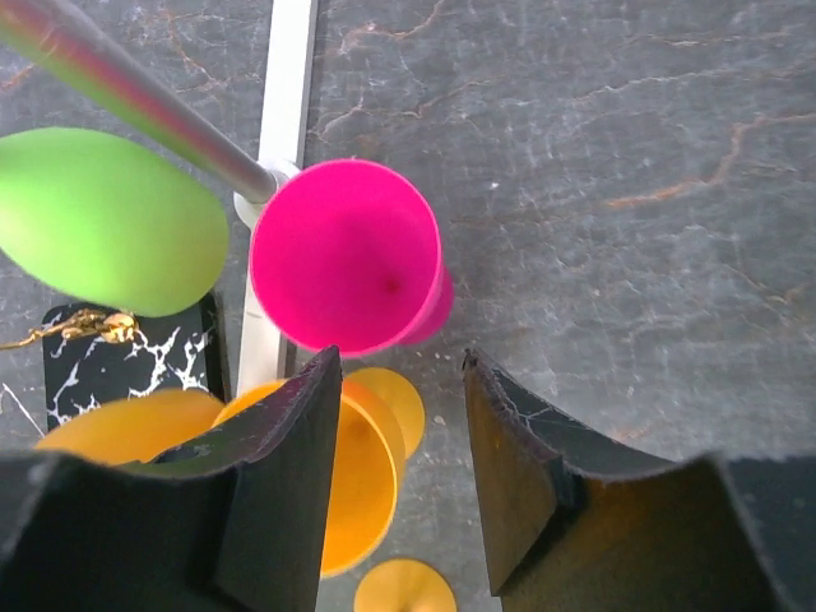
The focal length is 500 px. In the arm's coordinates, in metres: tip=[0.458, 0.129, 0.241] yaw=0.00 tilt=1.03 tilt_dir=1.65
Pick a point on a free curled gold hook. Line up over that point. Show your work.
Free curled gold hook: pixel (117, 328)
Spot straight below the gripper: (443, 372)
Offset right in the picture ≈ -0.249 m
Offset up in the picture ≈ 0.033 m
Picture right, in the arm's axes = (cos(yaw), sin(yaw)) = (cos(0.00), sin(0.00)) = (1.000, 0.000)
Picture up, in the arm's axes = (-sin(yaw), cos(yaw)) = (0.000, 1.000)
Move = offset right * picture right + offset up * picture up = -0.249 * (1.000, 0.000) + 0.033 * (0.000, 1.000) = (-0.249, 0.033) m
New position = tip + move = (0.458, 0.129) + (-0.249, 0.033) = (0.209, 0.162) m
Distance to move = sqrt((-0.249)^2 + 0.033^2) = 0.251 m
Lined up before moving (within 0.02 m)? 0.251 >= 0.02, so no
